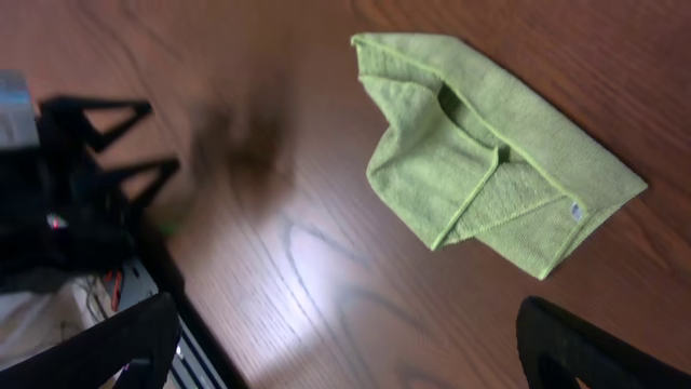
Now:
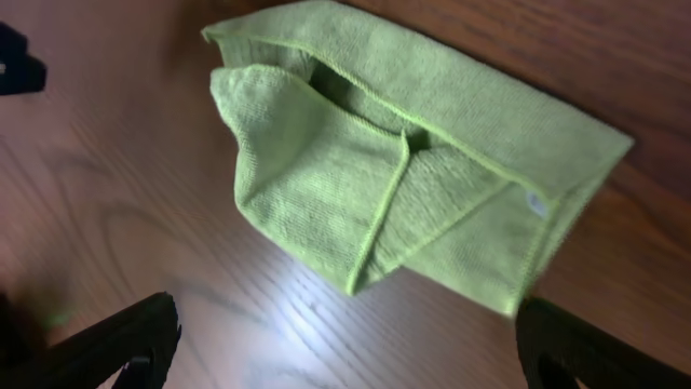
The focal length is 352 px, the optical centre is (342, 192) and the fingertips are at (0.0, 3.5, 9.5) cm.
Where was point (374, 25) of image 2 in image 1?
[489, 67]
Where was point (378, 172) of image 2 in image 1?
[473, 171]
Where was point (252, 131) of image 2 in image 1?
[404, 129]
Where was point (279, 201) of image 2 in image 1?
[395, 177]
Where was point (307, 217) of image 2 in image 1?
[414, 192]
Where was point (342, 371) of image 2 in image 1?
[412, 301]
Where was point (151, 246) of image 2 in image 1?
[272, 191]
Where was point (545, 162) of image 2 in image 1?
[591, 189]
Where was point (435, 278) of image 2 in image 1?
[495, 248]
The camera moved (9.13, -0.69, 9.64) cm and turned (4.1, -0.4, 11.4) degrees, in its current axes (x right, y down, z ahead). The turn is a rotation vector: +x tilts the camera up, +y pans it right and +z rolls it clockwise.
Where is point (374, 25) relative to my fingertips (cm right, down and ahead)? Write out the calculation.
Same point in image 1: (489, 67)
Lens distortion: small
Without the rotation = (489, 67) rotated by (-4.1, 0.4, -11.4) degrees = (464, 68)
Shift in x = 464 - 374 = 90 px
Pixels from centre = 464 - 342 = 122 px
Depth = (focal length * move right - pixels from centre * move ahead) / shift = (352 * 9.13 - 122 * 9.64) / 90 = (3213.76 - 1176.08) / 90 = 2037.68 / 90 = 22.6 cm
Right of the camera = (x - centre x) * depth / focal length = (374 - 342) * 22.6 / 352 = 2.1 cm
Down from the camera = (y - centre y) * depth / focal length = (25 - 192) * 22.6 / 352 = -10.7 cm
From the fingertips = (right, down, depth) - fingertips = (2.1, -10.7, 22.6) - (0.0, 3.5, 9.5) = (2.1, -14.2, 13.1) cm
Between the fingers? no
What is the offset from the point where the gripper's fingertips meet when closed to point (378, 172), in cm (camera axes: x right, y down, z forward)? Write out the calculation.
Same point in image 1: (473, 171)
Lens distortion: small
Without the rotation = (473, 171) rotated by (-4.1, 0.4, -11.4) degrees = (471, 170)
Shift in x = 471 - 378 = 93 px
Pixels from centre = 471 - 342 = 129 px
Depth = (focal length * move right - pixels from centre * move ahead) / shift = (352 * 9.13 - 129 * 9.64) / 93 = (3213.76 - 1243.56) / 93 = 1970.2 / 93 = 21.2 cm
Right of the camera = (x - centre x) * depth / focal length = (378 - 342) * 21.2 / 352 = 2.2 cm
Down from the camera = (y - centre y) * depth / focal length = (172 - 192) * 21.2 / 352 = -1.2 cm
From the fingertips = (right, down, depth) - fingertips = (2.2, -1.2, 21.2) - (0.0, 3.5, 9.5) = (2.2, -4.7, 11.7) cm
Between the fingers? no
